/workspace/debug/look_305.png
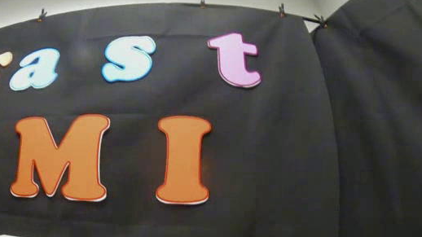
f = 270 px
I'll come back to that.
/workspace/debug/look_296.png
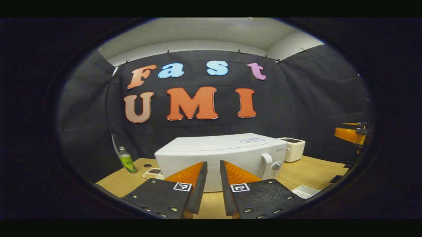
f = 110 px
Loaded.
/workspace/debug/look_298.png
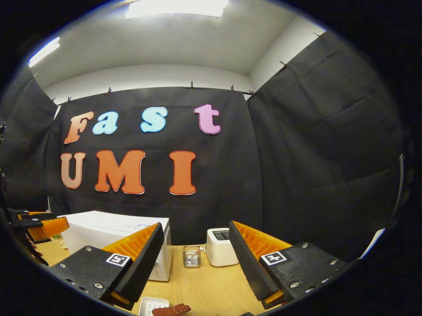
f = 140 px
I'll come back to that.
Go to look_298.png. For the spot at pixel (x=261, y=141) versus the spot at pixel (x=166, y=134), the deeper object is the spot at pixel (x=261, y=141).
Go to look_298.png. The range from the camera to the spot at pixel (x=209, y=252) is 46.6 centimetres.
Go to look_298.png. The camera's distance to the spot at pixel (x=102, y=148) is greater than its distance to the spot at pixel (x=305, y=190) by 10.9 centimetres.
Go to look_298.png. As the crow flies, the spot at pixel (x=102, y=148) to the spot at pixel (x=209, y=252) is 92.9 centimetres.
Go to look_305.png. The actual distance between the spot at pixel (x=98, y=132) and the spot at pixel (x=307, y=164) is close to 68.7 centimetres.
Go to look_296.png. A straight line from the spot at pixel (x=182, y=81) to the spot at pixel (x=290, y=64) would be 106.8 centimetres long.
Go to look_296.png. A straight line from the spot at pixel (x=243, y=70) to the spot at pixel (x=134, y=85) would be 88.9 centimetres long.
